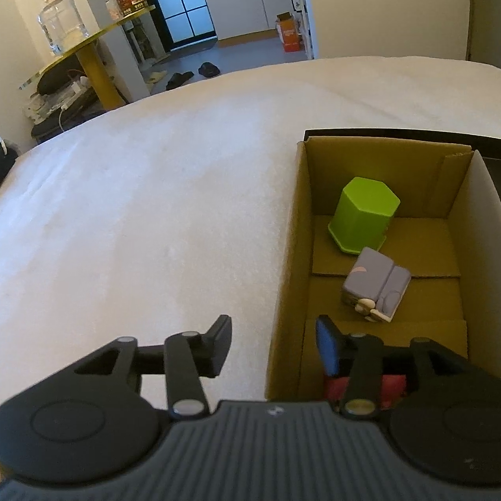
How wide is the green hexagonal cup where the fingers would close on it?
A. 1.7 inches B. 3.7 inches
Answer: A
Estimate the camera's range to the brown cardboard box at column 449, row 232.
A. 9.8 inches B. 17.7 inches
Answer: A
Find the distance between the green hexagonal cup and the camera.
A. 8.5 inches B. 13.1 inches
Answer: A
